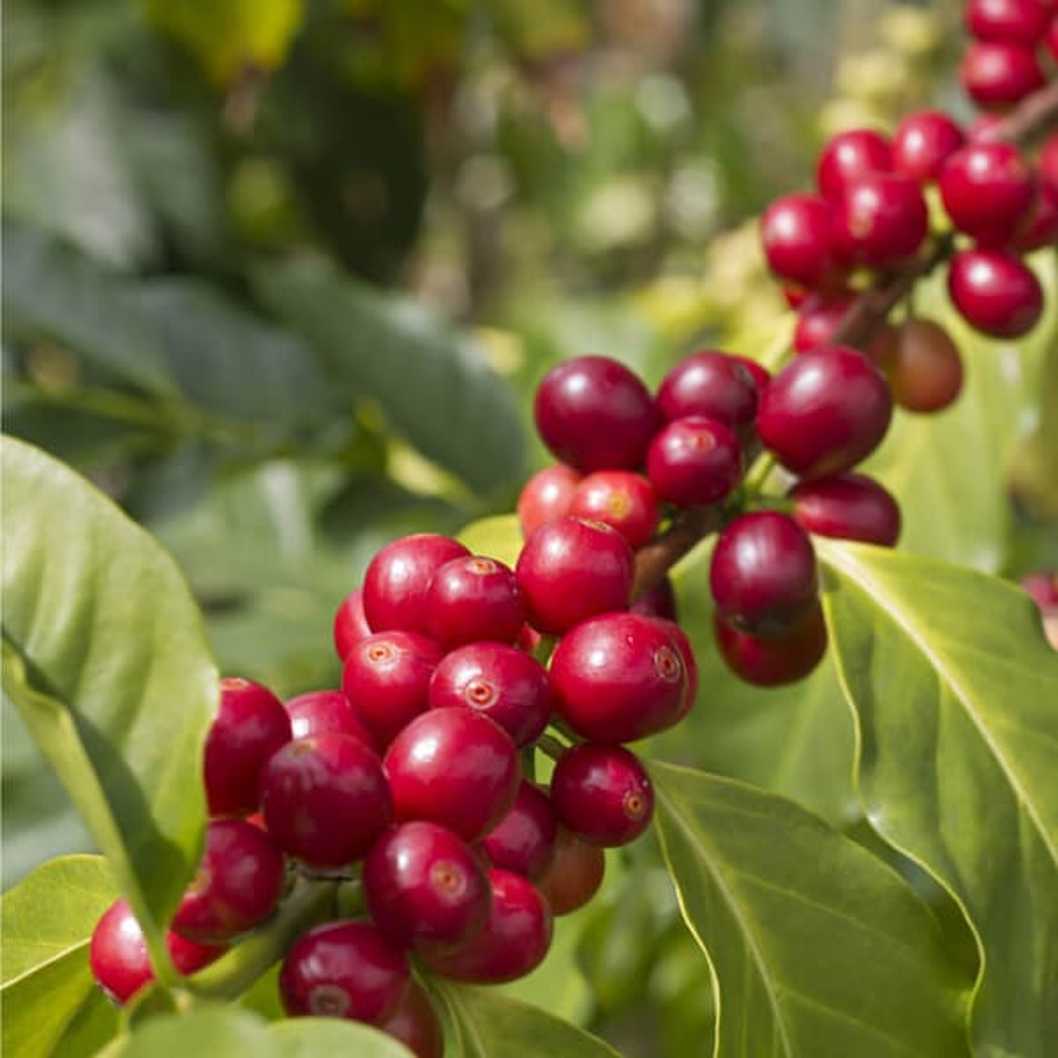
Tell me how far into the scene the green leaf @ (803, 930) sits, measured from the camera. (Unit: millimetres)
It's 273 mm away.
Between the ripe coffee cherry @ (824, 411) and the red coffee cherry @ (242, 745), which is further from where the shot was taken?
The ripe coffee cherry lies farther out.
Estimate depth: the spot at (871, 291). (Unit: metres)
Approximately 0.339 m.
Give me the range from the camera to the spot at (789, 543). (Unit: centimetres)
Maybe 28.5 cm.
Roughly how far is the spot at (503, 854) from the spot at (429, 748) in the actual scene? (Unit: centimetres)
Best guess: 1.9 cm.
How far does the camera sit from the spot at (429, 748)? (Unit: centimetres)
Around 24.4 cm.
